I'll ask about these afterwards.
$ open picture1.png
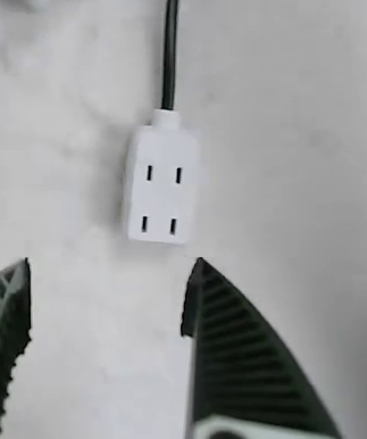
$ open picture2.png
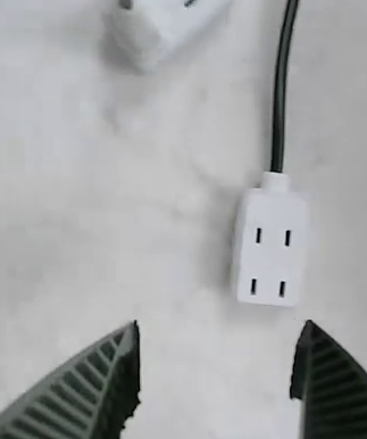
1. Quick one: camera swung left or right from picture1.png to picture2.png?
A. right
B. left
B
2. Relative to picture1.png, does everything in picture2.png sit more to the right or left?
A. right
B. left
A
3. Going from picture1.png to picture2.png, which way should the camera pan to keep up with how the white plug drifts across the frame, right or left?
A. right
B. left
A
